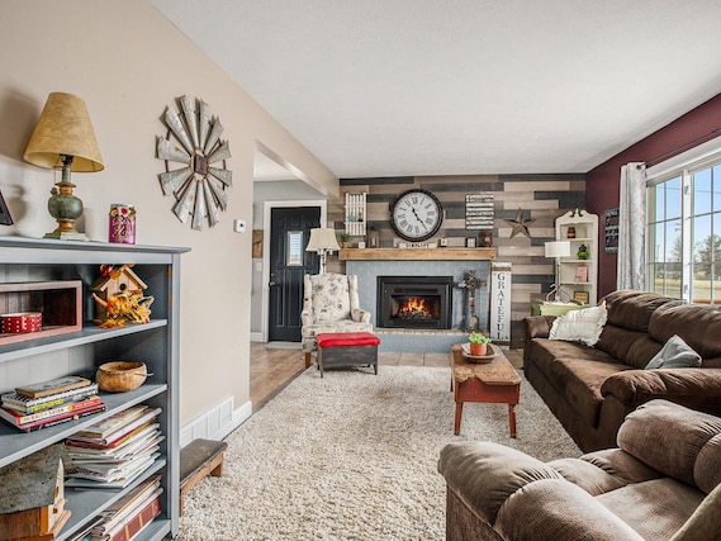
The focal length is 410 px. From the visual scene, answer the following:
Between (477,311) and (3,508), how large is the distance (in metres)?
5.27

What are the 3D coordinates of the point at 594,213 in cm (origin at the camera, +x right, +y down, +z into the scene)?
(312, -76, 534)

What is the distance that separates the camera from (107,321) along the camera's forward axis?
1587mm

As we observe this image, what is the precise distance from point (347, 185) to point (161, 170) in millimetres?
4108

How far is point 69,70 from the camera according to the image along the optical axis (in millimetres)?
1693

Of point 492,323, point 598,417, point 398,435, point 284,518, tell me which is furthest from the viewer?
point 492,323

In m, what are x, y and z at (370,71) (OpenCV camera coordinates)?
(0.07, -1.37, 2.81)

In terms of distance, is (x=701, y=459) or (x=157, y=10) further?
(x=157, y=10)

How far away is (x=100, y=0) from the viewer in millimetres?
1844

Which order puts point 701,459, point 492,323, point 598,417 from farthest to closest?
point 492,323 → point 598,417 → point 701,459

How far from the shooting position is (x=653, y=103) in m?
3.24

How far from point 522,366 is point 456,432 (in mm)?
2103

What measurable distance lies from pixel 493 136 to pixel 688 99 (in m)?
1.59

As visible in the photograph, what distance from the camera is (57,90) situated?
164 cm

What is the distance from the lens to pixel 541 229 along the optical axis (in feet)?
18.8

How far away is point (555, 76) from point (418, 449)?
8.81ft

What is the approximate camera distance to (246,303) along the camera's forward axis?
3254 mm

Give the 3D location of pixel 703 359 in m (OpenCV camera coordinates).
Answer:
(2.04, 0.53, 2.36)

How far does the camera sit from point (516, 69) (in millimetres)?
2732

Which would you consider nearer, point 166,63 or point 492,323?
point 166,63

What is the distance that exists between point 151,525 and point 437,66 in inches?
116

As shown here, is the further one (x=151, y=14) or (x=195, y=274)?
(x=195, y=274)

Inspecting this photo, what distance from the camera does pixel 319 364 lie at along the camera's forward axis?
4.20 m
